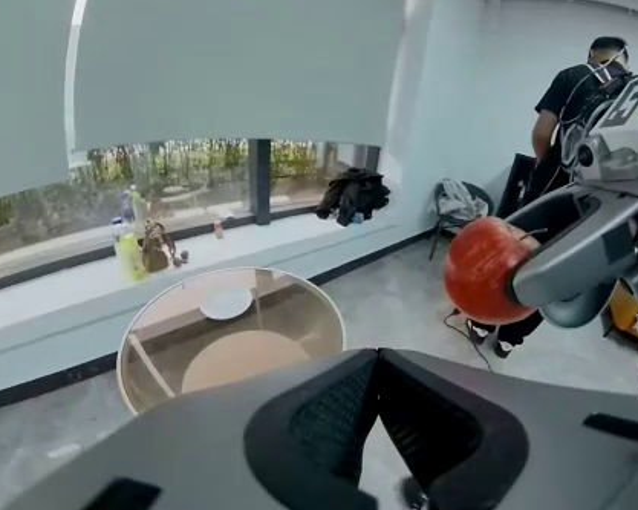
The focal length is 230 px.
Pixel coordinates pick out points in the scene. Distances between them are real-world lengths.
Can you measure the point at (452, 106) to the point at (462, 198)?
approximately 0.95 metres
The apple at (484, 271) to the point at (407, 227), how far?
approximately 2.21 metres
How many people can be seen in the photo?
One person can be seen.
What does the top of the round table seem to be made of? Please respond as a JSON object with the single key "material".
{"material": "glass"}
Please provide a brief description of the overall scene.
The photo shows a pale-walled room with a grey floor, a round table and windows partly covered by blinds, with plants visible outside. Bottles and other items rest along the windowsill, and a robotic gripper on the right holds a round red object. A person dressed in black stands in the background.
